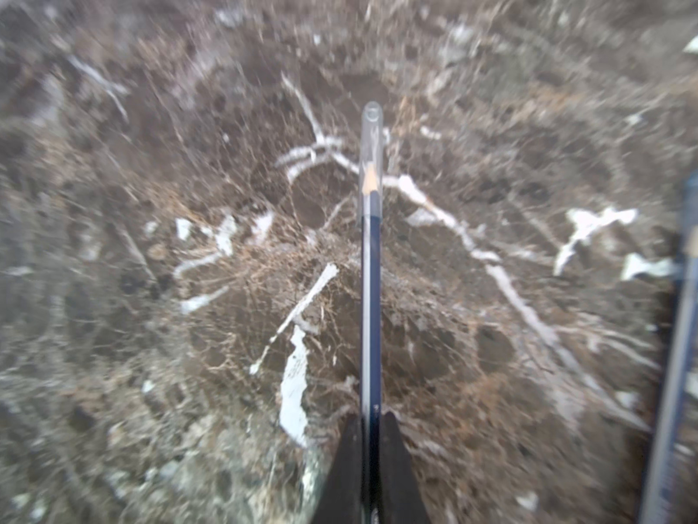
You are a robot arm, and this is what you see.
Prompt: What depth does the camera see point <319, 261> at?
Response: 5.3 in.

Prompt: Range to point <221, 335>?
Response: 5.3 in.

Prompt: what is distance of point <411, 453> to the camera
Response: 4.4 in.

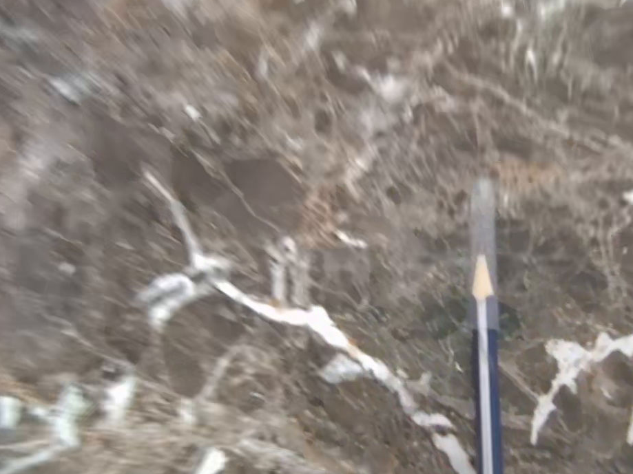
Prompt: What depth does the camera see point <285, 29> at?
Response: 7.8 in.

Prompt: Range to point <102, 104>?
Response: 8.1 in.

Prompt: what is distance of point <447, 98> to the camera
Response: 6.6 in.

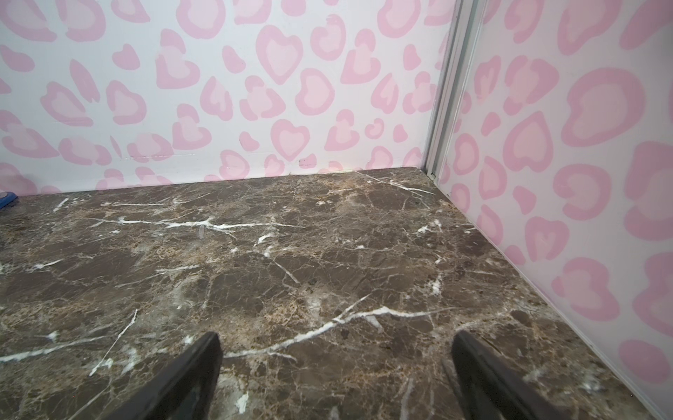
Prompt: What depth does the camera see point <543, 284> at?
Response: 12.1 in.

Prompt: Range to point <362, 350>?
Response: 8.0 in.

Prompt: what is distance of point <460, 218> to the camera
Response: 13.8 in.

